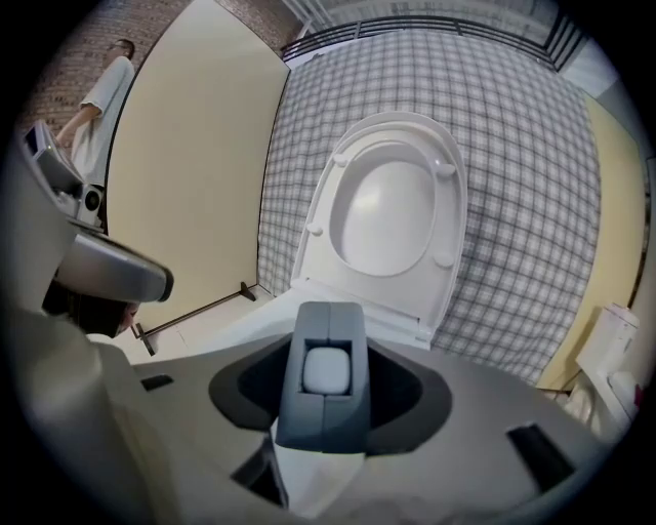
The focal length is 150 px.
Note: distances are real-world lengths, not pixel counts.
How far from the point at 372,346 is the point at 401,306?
0.267 meters

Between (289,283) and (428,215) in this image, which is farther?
(289,283)

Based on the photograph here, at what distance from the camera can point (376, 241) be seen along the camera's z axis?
0.367m

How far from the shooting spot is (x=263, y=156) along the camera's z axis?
88.4cm

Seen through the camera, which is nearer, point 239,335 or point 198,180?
point 239,335

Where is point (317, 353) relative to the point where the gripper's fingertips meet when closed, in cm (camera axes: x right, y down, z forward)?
(0.0, 0.0, -2.5)

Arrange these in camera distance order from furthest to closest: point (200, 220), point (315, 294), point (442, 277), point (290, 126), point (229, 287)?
1. point (229, 287)
2. point (290, 126)
3. point (200, 220)
4. point (315, 294)
5. point (442, 277)

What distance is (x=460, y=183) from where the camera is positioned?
0.241 m

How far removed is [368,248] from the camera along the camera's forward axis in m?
0.376

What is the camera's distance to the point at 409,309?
1.010 feet

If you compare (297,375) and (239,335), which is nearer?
(297,375)

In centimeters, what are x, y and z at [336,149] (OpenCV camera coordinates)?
(2.0, -30.9, 37.2)

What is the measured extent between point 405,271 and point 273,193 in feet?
3.010

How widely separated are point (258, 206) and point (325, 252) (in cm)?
85.1

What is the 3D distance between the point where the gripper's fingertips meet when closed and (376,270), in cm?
27.1

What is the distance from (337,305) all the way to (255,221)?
1090mm

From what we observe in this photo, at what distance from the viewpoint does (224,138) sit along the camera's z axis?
0.625 m

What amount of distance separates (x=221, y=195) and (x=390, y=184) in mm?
881

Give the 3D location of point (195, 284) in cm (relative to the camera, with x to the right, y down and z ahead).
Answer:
(-77.5, 13.6, 72.3)

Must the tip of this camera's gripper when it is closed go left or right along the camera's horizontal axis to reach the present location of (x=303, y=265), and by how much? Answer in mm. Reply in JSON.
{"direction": "left", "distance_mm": 64}

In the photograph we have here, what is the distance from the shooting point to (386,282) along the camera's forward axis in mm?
323

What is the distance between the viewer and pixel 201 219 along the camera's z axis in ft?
2.237

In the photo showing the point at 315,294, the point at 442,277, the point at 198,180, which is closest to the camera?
the point at 442,277

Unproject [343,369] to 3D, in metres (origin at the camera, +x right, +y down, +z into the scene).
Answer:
(0.008, 0.062, 0.077)

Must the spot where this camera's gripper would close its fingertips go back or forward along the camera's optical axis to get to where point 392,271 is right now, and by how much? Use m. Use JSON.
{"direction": "forward", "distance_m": 0.221}

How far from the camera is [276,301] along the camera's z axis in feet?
1.186

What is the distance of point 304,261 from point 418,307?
303mm
